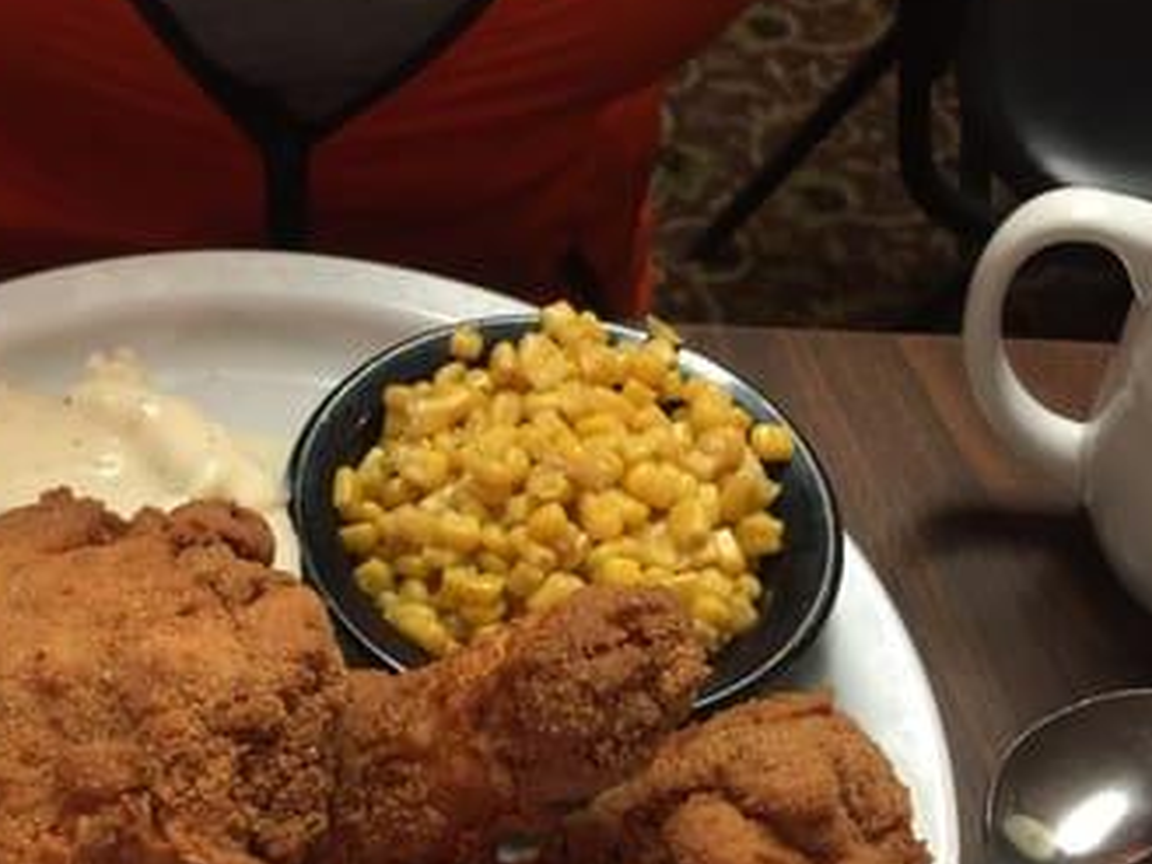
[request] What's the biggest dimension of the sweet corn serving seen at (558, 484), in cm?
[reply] 9.4 cm
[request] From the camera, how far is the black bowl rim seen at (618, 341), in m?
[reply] 0.637 m
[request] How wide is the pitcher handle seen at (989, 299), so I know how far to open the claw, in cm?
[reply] 3.7 cm
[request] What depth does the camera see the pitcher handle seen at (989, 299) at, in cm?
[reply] 61.7 cm
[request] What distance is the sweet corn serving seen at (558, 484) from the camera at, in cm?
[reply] 60.6 cm
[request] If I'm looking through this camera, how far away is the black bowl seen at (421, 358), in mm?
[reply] 635 mm
